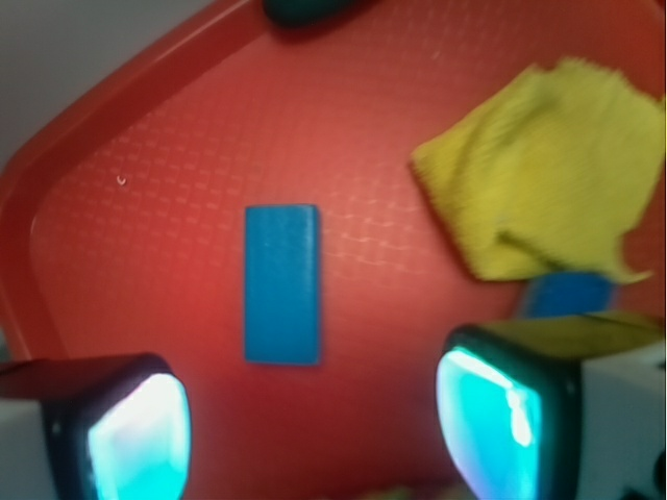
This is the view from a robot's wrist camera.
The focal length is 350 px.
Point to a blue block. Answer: (282, 282)
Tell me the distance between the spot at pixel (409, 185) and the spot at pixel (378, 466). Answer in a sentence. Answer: The straight-line distance between the spot at pixel (409, 185) and the spot at pixel (378, 466) is 11.5 cm.
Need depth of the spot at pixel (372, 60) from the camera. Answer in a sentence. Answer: Looking through the camera, the spot at pixel (372, 60) is about 15.3 cm away.
